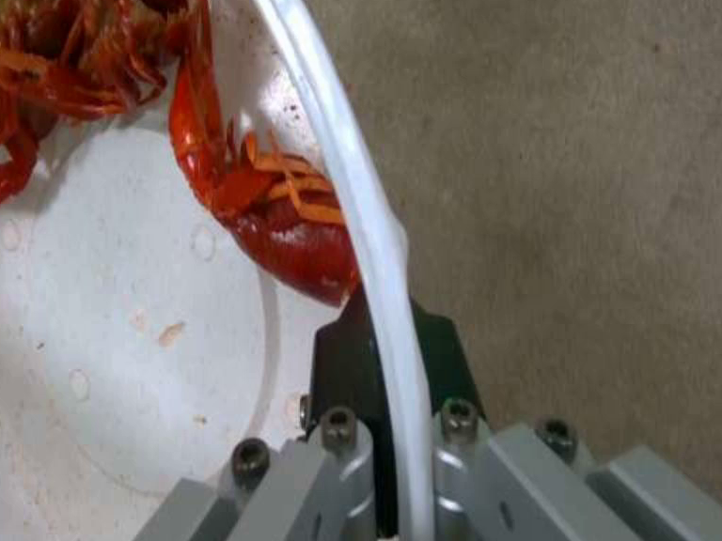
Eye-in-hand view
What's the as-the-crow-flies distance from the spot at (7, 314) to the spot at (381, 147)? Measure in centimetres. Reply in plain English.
The vector from the spot at (7, 314) to the spot at (381, 147) has a length of 56.3 cm.
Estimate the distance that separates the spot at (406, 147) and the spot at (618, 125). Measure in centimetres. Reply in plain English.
The 3D distance between the spot at (406, 147) and the spot at (618, 125) comes to 28.3 cm.
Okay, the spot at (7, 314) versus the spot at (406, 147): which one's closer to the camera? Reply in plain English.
Depth-wise, of the spot at (7, 314) and the spot at (406, 147), the nearer is the spot at (7, 314).
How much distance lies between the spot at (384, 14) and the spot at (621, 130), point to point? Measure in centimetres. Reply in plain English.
The vector from the spot at (384, 14) to the spot at (621, 130) has a length of 34.4 cm.
